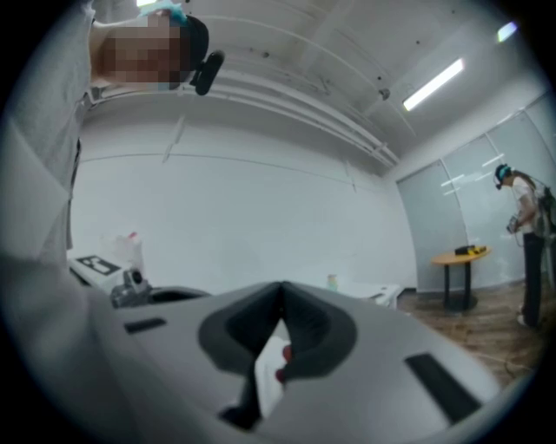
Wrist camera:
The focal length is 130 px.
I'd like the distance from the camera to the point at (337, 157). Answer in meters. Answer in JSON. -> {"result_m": 2.050}
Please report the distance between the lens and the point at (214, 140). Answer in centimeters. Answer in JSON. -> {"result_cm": 122.9}
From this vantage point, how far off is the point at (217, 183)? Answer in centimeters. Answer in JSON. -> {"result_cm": 110.6}
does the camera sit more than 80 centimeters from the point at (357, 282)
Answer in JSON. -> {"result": true}
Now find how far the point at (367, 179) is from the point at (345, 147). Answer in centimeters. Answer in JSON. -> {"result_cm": 79.0}
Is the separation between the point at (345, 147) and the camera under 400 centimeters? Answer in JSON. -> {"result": true}
